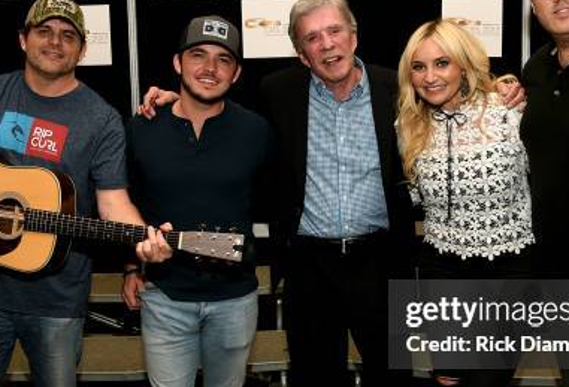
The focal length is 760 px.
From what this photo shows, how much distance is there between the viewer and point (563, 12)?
73.3 inches

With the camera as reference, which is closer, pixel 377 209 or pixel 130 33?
pixel 377 209

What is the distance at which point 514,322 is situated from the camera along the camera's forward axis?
2.08m

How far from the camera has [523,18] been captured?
3.89 metres

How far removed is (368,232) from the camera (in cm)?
229

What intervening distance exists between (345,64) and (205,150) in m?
0.48

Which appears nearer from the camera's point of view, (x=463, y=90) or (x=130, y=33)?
(x=463, y=90)

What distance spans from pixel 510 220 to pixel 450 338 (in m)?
0.38

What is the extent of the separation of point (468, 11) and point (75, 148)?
7.89 feet

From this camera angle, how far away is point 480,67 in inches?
83.0

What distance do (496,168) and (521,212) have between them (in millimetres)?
145

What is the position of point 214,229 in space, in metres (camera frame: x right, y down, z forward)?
(-0.20, 0.10, 2.17)

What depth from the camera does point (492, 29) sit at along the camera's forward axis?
12.9 ft

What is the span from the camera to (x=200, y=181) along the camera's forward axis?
2172 millimetres

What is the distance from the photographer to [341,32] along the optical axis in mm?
2233

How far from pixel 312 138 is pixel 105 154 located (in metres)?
0.62

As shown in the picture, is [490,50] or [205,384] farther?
[490,50]

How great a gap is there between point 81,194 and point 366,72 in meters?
0.94

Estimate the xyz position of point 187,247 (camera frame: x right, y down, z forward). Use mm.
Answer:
(-266, 148, 2104)

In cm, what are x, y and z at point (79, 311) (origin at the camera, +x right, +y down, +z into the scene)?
(-62, 36, 231)

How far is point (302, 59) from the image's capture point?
235 centimetres
